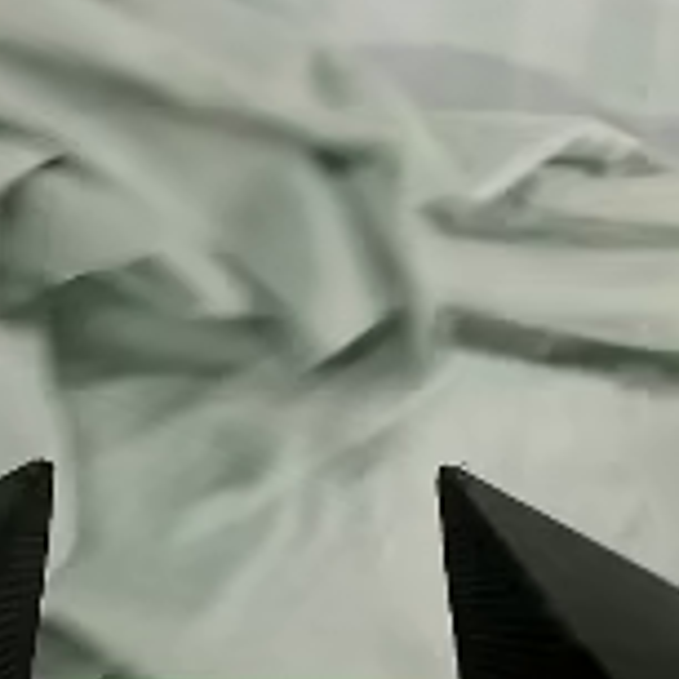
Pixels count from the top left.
I need to know: is point (446, 64) nearer the camera than point (28, 55) is? (yes/no)
No.
Please determine how far apart point (210, 645) and point (579, 308) are.
0.193 metres.
Tell me how far into the scene point (579, 308) sits, measured from the camera.
0.421 metres.
How far is point (388, 130) to point (264, 406)?
0.097 metres.
Point (388, 130) — depth?
0.344 metres.
For the log: distance between point (446, 64) and point (348, 135)?
0.046 metres.
At what distance from the camera does point (210, 645) appear?
0.332 metres.
How much distance separates the camera from point (264, 406)?
0.331 metres.
